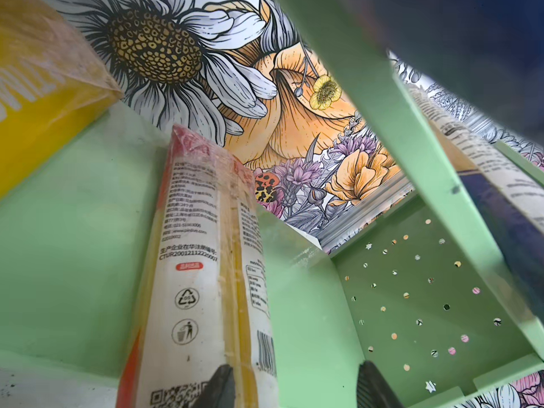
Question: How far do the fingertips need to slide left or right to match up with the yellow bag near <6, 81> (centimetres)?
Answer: Left by 12.6 cm

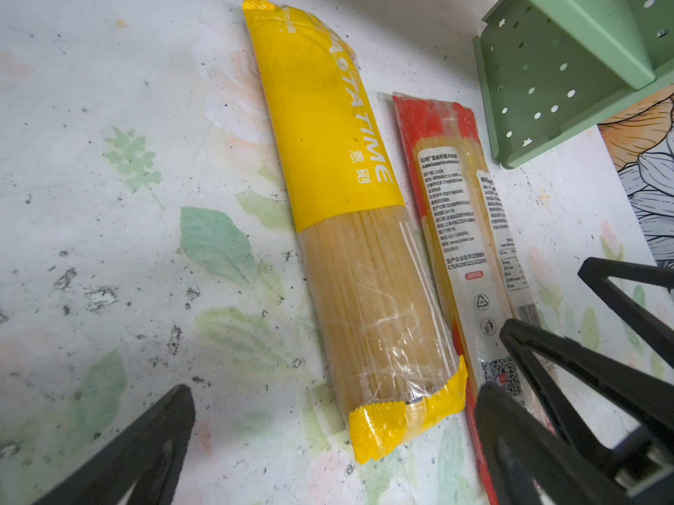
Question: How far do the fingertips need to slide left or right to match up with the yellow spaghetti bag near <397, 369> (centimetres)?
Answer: Right by 3.3 cm

